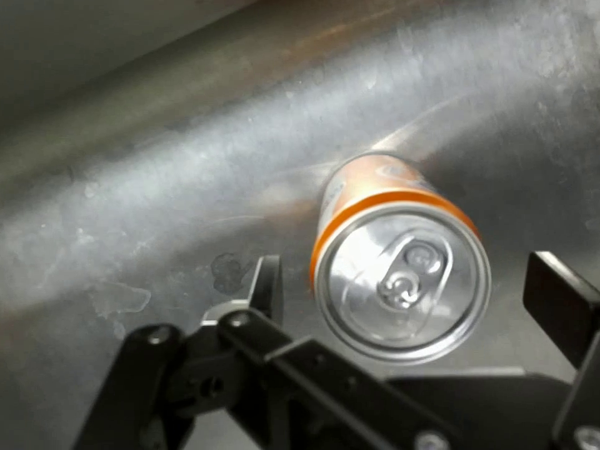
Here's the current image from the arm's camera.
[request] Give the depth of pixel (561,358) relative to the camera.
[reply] 240 mm
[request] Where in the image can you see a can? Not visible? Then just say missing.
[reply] (401,281)
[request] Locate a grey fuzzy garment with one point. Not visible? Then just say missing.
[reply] missing
